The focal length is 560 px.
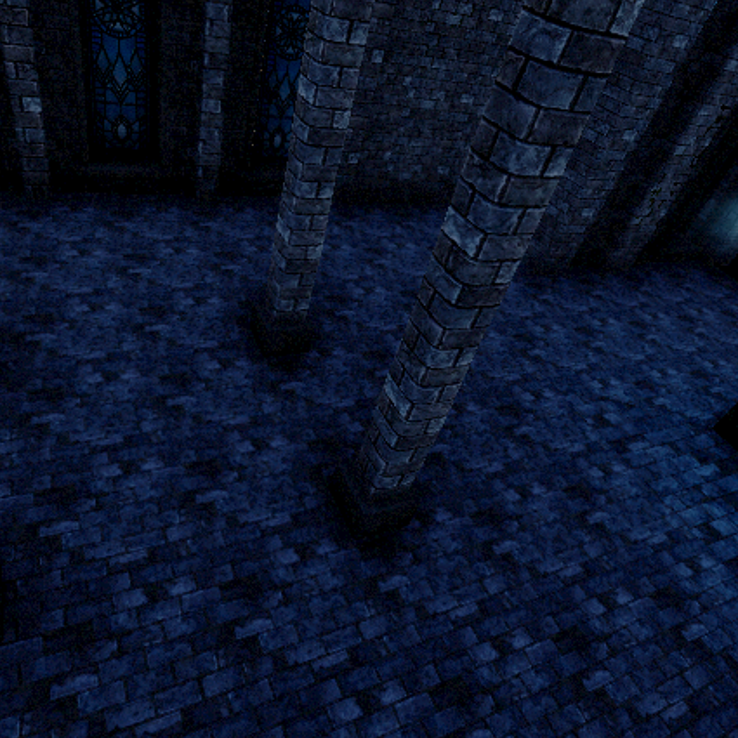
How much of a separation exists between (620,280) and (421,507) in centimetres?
887

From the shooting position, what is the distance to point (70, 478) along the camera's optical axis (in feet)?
18.3

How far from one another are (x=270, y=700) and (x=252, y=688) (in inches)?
6.9

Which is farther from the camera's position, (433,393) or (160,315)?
(160,315)

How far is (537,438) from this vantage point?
8.02 meters

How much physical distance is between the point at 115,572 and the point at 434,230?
9.85 meters

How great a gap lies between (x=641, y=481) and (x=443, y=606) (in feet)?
12.5

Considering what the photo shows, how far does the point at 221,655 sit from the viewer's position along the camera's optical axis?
4690 millimetres

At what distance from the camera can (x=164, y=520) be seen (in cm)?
550

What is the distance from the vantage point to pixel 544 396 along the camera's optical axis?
8.82 meters

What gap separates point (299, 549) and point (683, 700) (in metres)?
3.99

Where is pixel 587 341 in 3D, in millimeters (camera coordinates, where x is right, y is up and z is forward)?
(3932, 486, 10479)

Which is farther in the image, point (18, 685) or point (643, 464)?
point (643, 464)

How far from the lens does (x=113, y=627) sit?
15.1 ft

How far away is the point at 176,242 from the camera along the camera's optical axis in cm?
955

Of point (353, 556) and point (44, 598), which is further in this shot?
point (353, 556)

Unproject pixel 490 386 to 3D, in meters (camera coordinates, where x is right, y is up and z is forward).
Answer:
(1.82, -0.28, 8.68)

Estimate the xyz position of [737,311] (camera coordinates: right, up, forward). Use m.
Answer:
(8.16, 1.25, 13.16)

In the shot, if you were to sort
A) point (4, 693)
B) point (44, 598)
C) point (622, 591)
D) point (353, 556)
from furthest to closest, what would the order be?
point (622, 591) > point (353, 556) > point (44, 598) > point (4, 693)

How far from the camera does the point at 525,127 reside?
3.47 meters

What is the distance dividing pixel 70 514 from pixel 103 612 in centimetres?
110

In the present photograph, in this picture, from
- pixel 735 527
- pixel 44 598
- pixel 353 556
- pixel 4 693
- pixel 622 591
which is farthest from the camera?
pixel 735 527

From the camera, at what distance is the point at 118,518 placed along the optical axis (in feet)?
17.7
